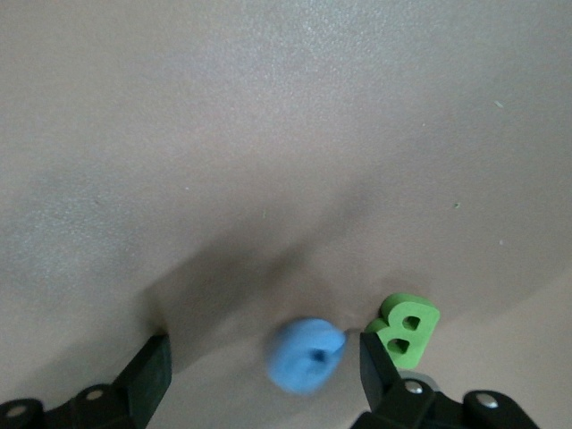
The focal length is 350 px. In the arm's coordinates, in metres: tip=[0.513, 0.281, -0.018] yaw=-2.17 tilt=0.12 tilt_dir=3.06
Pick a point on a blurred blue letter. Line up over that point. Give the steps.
Blurred blue letter: at (307, 355)
Going straight down, the gripper lands at: (265, 341)
Offset right in the picture: about 0.017 m
Offset up in the picture: about 0.005 m, after correcting for the viewing angle (in raw pixels, the point is below the landing spot)
Picture right, in the arm's axes = (cos(yaw), sin(yaw)) = (cos(-2.17), sin(-2.17)) = (-0.564, -0.826)
Picture up, in the arm's axes = (-sin(yaw), cos(yaw)) = (0.826, -0.564)
Move = offset right * picture right + offset up * picture up = 0.017 * (-0.564, -0.826) + 0.005 * (0.826, -0.564) = (-0.005, -0.017) m
New position = tip + move = (0.513, 0.281) + (-0.005, -0.017) = (0.508, 0.264) m
Length of the move = sqrt((-0.005)^2 + (-0.017)^2) = 0.018 m
Lined up before moving (within 0.02 m)? 0.018 < 0.02, so yes
